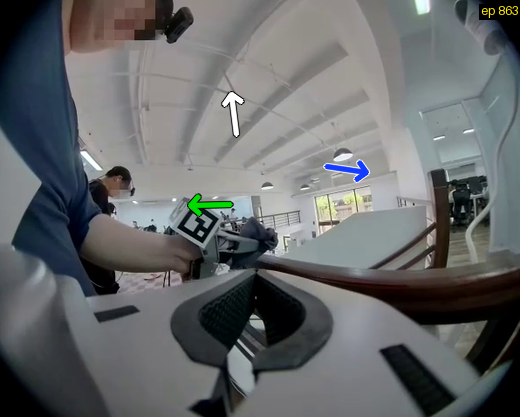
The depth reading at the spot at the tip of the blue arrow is 4.5 metres.
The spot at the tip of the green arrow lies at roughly 0.2 metres from the camera.
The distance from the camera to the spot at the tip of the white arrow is 1.7 metres.
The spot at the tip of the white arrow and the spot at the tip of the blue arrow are 5.6 metres apart.
